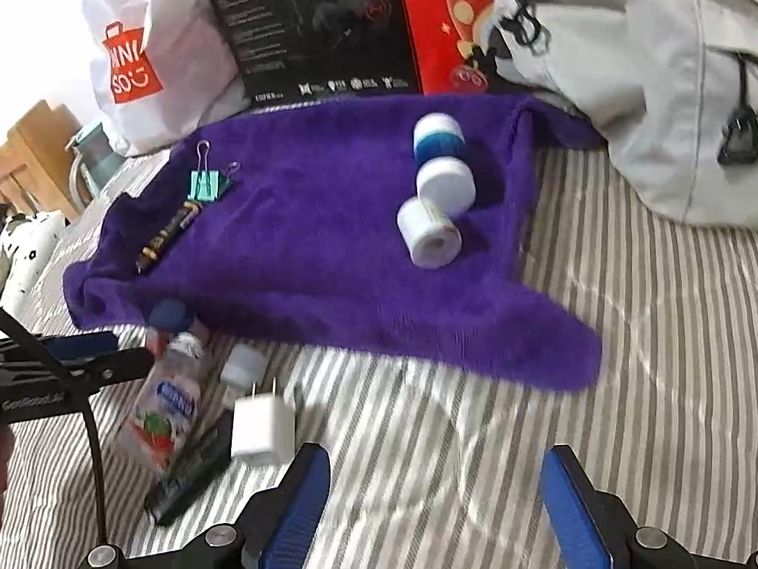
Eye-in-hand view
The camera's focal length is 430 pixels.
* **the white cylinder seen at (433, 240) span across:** 2.7 centimeters
